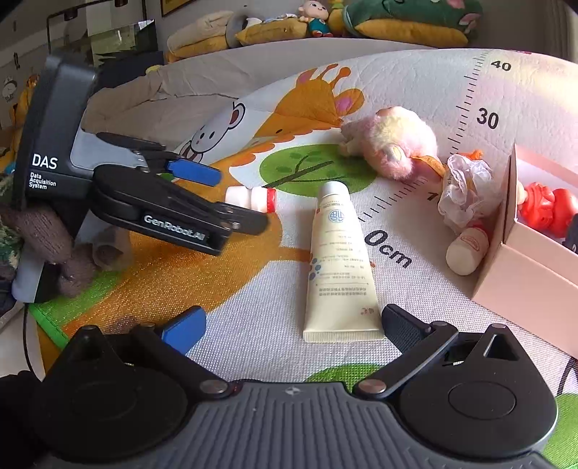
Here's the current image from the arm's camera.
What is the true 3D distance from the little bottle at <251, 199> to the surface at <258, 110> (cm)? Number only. 42.4
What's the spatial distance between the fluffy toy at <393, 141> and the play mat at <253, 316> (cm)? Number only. 20.4
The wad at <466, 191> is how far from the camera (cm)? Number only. 17.9
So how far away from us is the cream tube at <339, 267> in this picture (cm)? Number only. 16.4
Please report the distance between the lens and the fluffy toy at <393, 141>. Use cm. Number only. 23.6
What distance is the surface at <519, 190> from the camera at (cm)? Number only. 19.2
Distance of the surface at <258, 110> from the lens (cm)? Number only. 55.4
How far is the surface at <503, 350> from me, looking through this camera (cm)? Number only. 6.5
